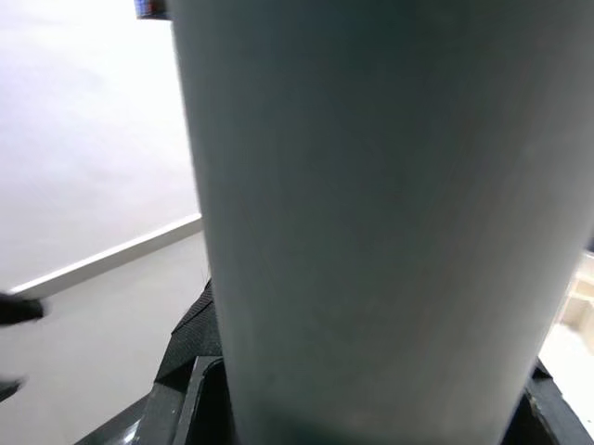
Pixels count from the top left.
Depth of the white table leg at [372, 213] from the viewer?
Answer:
0.045 metres.
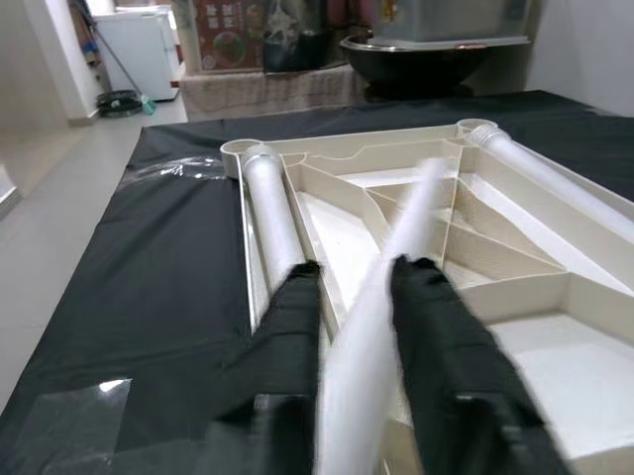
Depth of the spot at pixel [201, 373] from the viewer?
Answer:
0.263 metres.
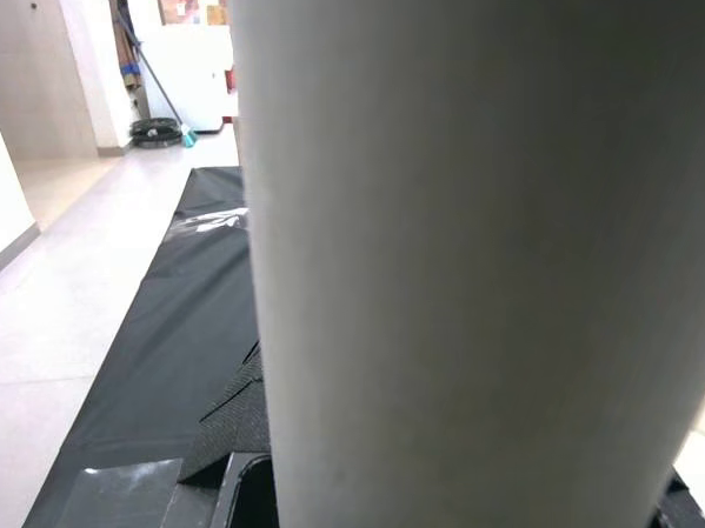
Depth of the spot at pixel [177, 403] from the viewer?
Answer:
0.329 metres.
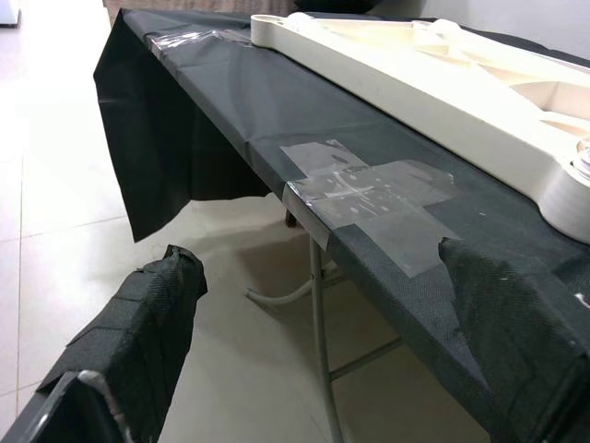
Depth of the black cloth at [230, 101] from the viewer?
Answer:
0.371 metres.
